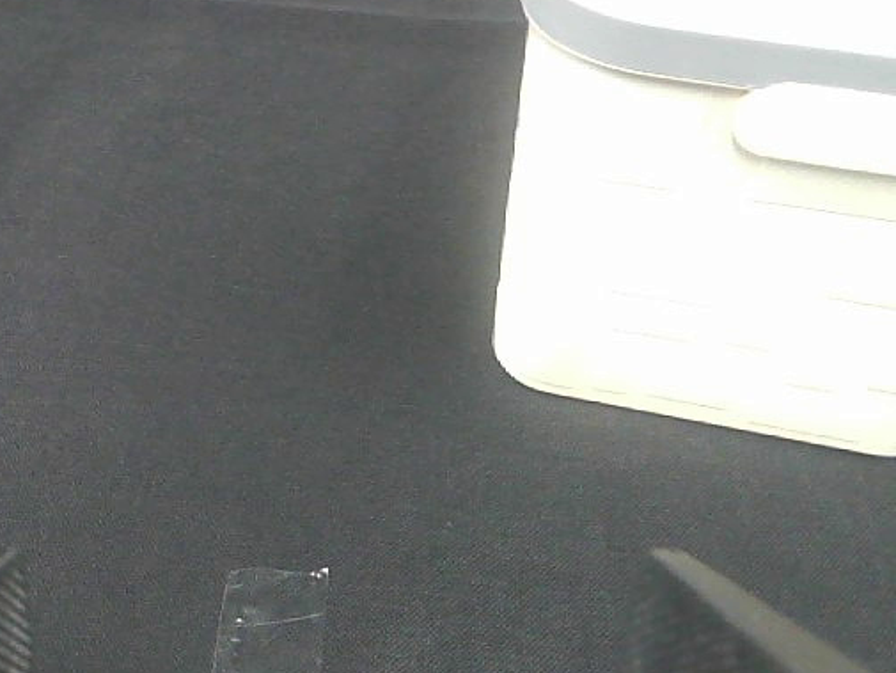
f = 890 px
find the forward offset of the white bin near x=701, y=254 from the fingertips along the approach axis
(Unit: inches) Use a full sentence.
Only counting the approach direction, the white bin near x=701, y=254 is forward of the fingertip plane by 9 in.
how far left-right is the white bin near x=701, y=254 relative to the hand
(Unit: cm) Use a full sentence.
The lateral shift required before the jaws line up with the white bin near x=701, y=254 is 15 cm to the right.
